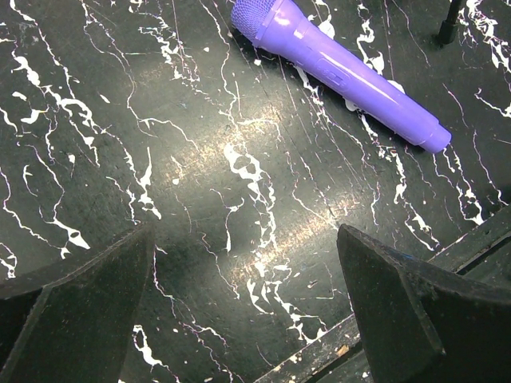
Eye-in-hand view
Q: Forward distance along the gripper's axis, fingertips to the violet microphone? Answer in centimeters. A rough figure will do. Reply in plain English.
A: Looks like 19 cm.
Q: what sideways move puts the gripper in line with the violet microphone? Answer in centimeters. A rough figure will do. Reply in plain English.
A: Should be 2 cm right.
